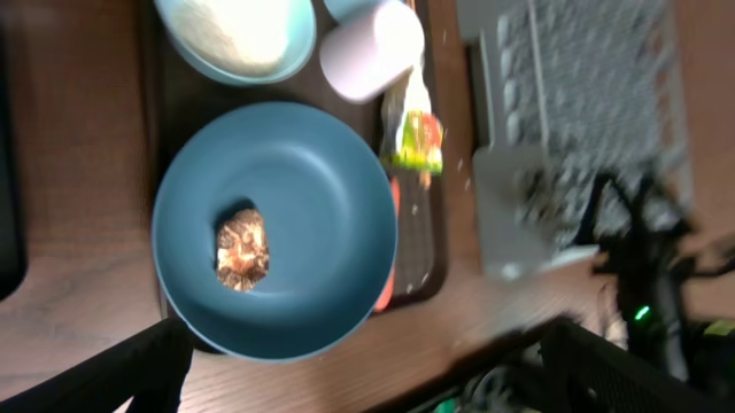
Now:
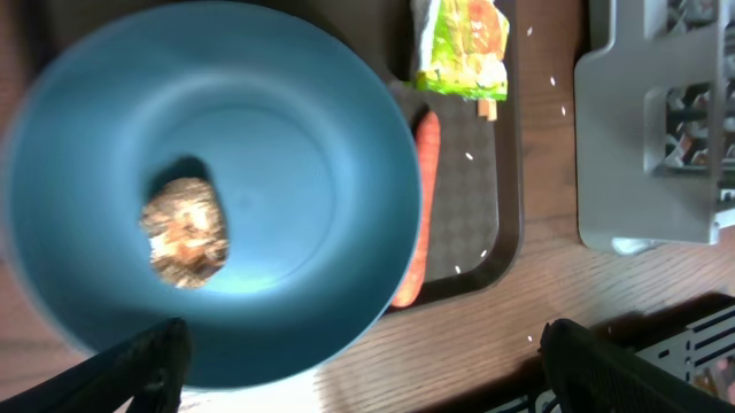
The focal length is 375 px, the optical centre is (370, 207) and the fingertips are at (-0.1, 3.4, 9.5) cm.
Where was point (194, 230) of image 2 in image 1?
[255, 245]
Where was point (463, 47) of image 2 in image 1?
[418, 140]
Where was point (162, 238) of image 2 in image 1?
[227, 251]
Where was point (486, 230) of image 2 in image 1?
[426, 260]
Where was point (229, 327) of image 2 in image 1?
[267, 321]
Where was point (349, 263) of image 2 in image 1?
[346, 278]
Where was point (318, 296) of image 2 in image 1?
[325, 302]
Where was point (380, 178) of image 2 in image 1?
[368, 218]
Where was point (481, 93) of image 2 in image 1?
[427, 168]
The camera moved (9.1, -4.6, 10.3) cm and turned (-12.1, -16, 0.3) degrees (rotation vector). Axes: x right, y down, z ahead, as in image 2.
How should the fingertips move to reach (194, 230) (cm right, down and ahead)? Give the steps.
In image 1: (255, 245)
Lens distortion: small
With the camera's turn undone = (255, 245) rotated by (12.1, 16, -0.3) degrees = (363, 165)
Shift in x = 363 − 194 = 169 px
Pixels from centre = 363 − 370 = -7 px
Depth = (focal length × move right − pixels from centre × move ahead) / shift = (375 × 9.1 − (-7) × 10.3) / 169 = (3412.5 − (-72.1)) / 169 = 3484.6 / 169 = 20.6 cm
Right of the camera = (x − centre x) × depth / focal length = (194 − 370) × 20.6 / 375 = -9.7 cm
Down from the camera = (y − centre y) × depth / focal length = (230 − 207) × 20.6 / 375 = 1.3 cm
Offset = (right, down, depth) − fingertips = (-9.7, 1.3, 20.6) − (-0.1, 3.4, 9.5) = (-9.6, -2.1, 11.1) cm
Would the fingertips close on that exact spot? no
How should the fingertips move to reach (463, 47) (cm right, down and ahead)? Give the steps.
In image 1: (418, 140)
Lens distortion: small
With the camera's turn undone = (418, 140) rotated by (12.1, 16, -0.3) degrees = (539, 43)
Shift in x = 539 − 463 = 76 px
Pixels from centre = 539 − 370 = 169 px
Depth = (focal length × move right − pixels from centre × move ahead) / shift = (375 × 9.1 − 169 × 10.3) / 76 = (3412.5 − 1740.7) / 76 = 1671.8 / 76 = 22.0 cm
Right of the camera = (x − centre x) × depth / focal length = (463 − 370) × 22.0 / 375 = 5.5 cm
Down from the camera = (y − centre y) × depth / focal length = (47 − 207) × 22.0 / 375 = -9.4 cm
Offset = (right, down, depth) − fingertips = (5.5, -9.4, 22.0) − (-0.1, 3.4, 9.5) = (5.6, -12.8, 12.5) cm
Would the fingertips close on that exact spot? no
